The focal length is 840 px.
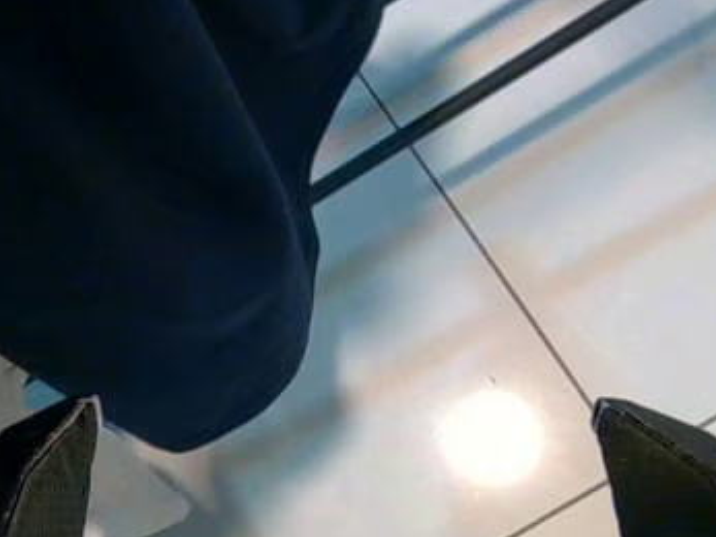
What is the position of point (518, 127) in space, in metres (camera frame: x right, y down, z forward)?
(0.135, -0.120, 0.732)

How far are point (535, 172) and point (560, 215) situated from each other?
0.141ft

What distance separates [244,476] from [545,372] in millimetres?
256

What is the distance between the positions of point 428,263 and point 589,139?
0.17m

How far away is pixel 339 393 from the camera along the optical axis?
2.244 feet

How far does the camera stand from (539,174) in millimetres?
717

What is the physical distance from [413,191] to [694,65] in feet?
0.83

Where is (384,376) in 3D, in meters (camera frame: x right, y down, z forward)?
(0.020, 0.088, 0.683)

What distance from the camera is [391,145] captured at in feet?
2.15

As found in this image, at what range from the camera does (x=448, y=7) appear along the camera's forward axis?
2.534ft

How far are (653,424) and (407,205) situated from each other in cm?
62.5

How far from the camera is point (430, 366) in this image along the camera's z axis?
68.1cm

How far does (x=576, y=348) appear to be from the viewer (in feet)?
2.21

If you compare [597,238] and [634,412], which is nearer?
[634,412]

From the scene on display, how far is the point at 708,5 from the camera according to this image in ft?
2.45

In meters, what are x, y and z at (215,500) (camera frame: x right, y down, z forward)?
(-0.118, 0.190, 0.668)

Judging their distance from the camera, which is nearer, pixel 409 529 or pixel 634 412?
pixel 634 412

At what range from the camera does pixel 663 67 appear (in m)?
0.73

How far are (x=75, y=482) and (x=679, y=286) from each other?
65.0 centimetres

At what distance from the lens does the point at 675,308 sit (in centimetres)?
67.4
